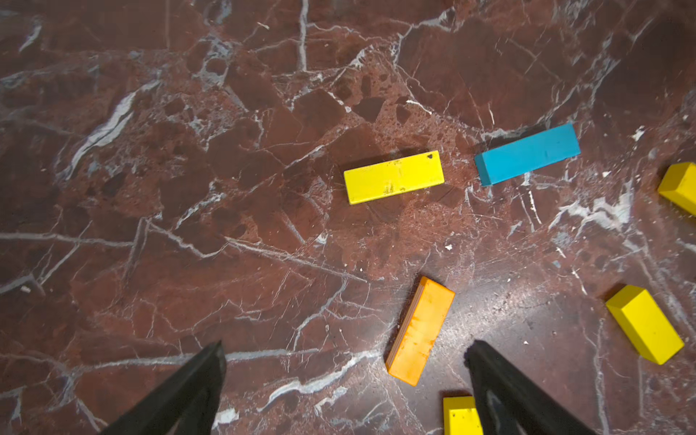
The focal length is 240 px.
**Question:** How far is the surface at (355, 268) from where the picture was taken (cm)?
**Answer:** 23.5

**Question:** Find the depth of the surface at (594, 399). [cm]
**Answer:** 23.5

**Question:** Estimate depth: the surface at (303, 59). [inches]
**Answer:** 9.4

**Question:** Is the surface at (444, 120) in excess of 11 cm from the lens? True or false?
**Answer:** True

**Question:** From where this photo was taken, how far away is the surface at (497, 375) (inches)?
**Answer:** 2.9

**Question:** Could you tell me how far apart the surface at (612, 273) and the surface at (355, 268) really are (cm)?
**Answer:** 25.1

